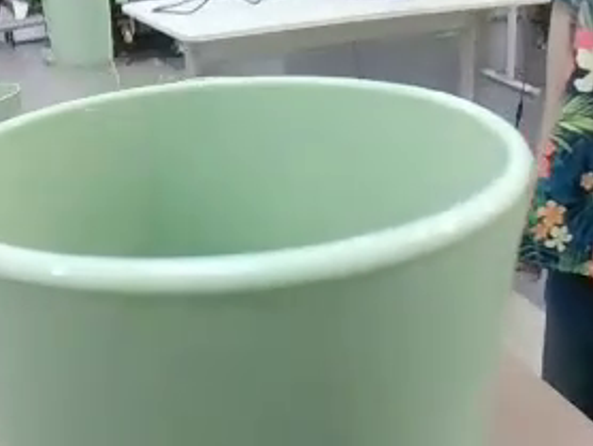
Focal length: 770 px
I'm wondering how far the spot at (195, 395) is from the spot at (585, 323). (Unit: inches)
34.0 inches

I'm wondering how far the spot at (131, 438) is from the spot at (37, 214). (Unit: inches)
2.2 inches

I'm wondering how far the spot at (9, 427) is from the spot at (250, 274). (Unit: inches)
1.4 inches

Pick the nearer of the spot at (37, 214) and the spot at (131, 438).
the spot at (131, 438)

